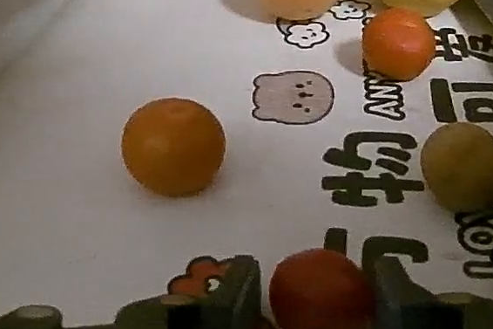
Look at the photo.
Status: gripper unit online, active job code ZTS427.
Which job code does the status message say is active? The active job code is ZTS427.
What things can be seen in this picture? Several small round fruit-like objects in orange, red and yellowish colours lie on a white printed surface, with dark gripper parts at the bottom edge.
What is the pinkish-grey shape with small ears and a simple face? It is a cartoon animal face, like a bear, printed on the white surface.
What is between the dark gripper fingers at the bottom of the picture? A round red fruit-like object
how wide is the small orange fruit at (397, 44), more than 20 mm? Yes.
